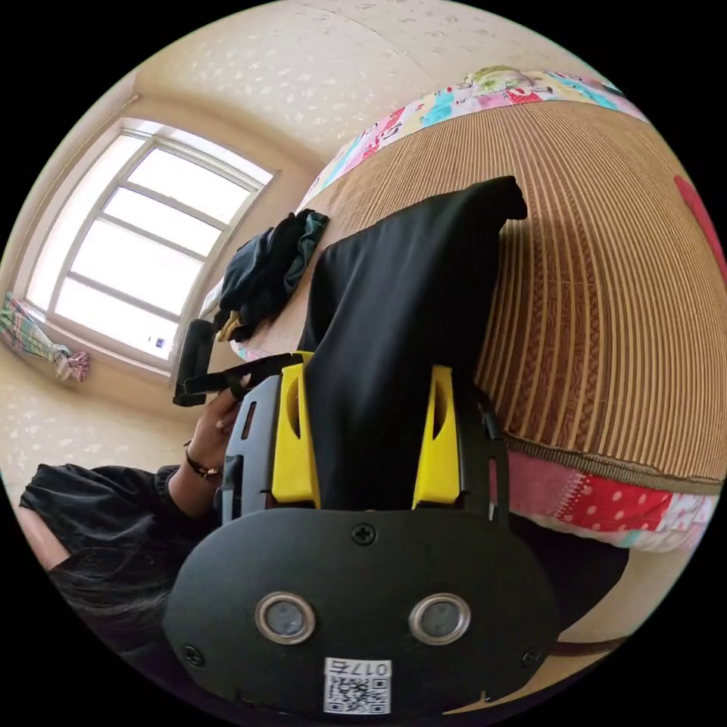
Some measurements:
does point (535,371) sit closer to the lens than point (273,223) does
Yes.
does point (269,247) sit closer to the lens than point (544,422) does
No.
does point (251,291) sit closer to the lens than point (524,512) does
No.
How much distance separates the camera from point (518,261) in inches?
6.2
